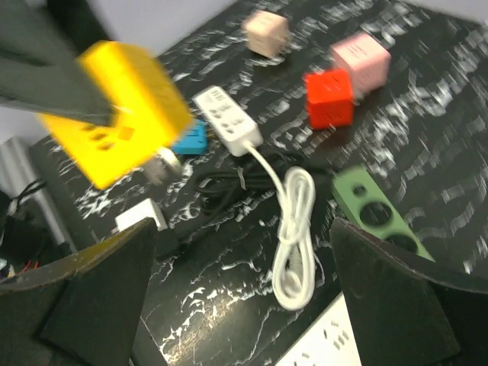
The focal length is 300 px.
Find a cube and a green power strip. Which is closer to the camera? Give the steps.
Cube: pixel (360, 55), depth ≈ 44.0 cm
Green power strip: pixel (367, 207), depth ≈ 35.0 cm
Compare the depths: 35.0 < 44.0
Closer to the camera: green power strip
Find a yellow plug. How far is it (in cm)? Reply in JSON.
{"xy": [151, 116], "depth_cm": 15.7}
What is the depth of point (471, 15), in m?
0.503
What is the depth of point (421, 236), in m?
0.349
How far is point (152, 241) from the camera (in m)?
0.142
